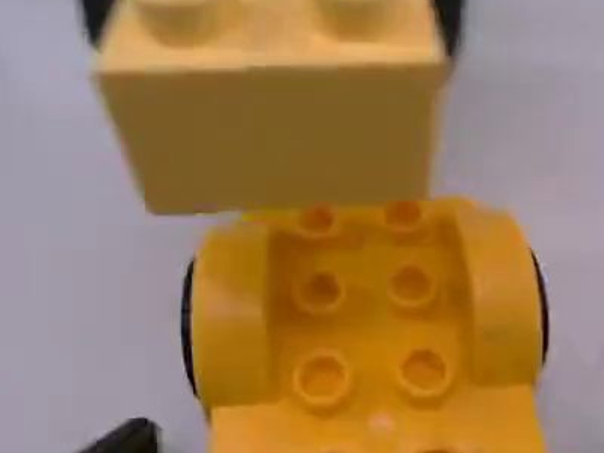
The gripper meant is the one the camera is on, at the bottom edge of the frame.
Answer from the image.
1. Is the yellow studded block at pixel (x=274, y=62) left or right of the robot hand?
left
